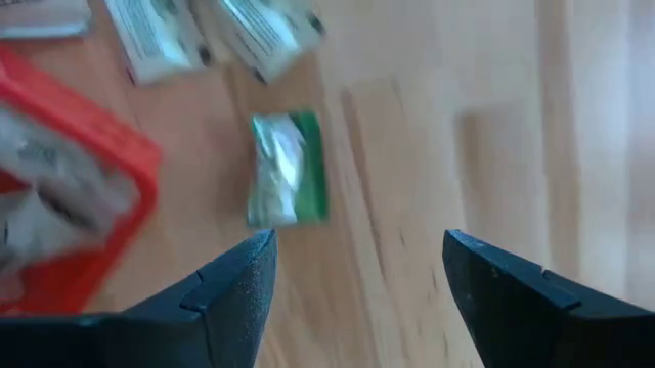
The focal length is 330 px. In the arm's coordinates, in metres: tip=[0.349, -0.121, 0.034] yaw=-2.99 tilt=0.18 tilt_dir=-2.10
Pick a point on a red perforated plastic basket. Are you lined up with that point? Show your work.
Red perforated plastic basket: at (62, 281)
Going straight down, the gripper lands at: (345, 205)
Offset right in the image ≈ -0.121 m
Offset up in the image ≈ -0.029 m
Image right, in the arm's axes = (cos(yaw), sin(yaw)) = (cos(-2.99), sin(-2.99)) = (-0.989, -0.151)
Image up, in the arm's axes = (-sin(yaw), cos(yaw)) = (0.151, -0.989)
Move = offset right × image right + offset up × image up = -0.121 × (-0.989, -0.151) + (-0.029) × (0.151, -0.989) = (0.115, 0.047) m
Goal = tip + move = (0.349, -0.121) + (0.115, 0.047) = (0.464, -0.074) m
Length of the move = √(0.115² + 0.047²) = 0.124 m
Lined up (within 0.02 m)? 0.124 ≥ 0.02, so no
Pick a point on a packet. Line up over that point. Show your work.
Packet: at (167, 51)
Going straight down, the gripper lands at: (345, 205)
Offset right in the image ≈ -0.068 m
Offset up in the image ≈ 0.062 m
Image right, in the arm's axes = (cos(yaw), sin(yaw)) = (cos(-2.99), sin(-2.99)) = (-0.989, -0.151)
Image up, in the arm's axes = (-sin(yaw), cos(yaw)) = (0.151, -0.989)
Move = offset right × image right + offset up × image up = -0.068 × (-0.989, -0.151) + 0.062 × (0.151, -0.989) = (0.077, -0.051) m
Goal = tip + move = (0.349, -0.121) + (0.077, -0.051) = (0.426, -0.172) m
Length of the move = √(0.077² + (-0.051)²) = 0.092 m
Lined up already (within 0.02 m)? 0.092 ≥ 0.02, so no
